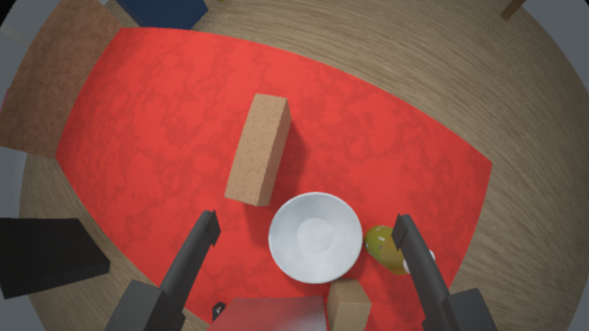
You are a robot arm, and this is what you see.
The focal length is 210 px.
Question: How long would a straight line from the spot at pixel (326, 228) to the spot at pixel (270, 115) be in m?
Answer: 0.182 metres

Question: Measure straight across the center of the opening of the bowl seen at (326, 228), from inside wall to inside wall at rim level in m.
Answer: 0.126 metres

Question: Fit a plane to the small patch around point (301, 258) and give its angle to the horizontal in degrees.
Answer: 37 deg

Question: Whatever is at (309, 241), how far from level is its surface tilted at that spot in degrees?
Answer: 0 deg

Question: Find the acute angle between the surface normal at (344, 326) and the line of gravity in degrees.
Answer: 0 deg

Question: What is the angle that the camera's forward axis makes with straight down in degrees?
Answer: 11 deg

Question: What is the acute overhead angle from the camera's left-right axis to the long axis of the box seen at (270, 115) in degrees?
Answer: 76 deg

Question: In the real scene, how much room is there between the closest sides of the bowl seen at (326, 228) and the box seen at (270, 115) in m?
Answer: 0.020 metres

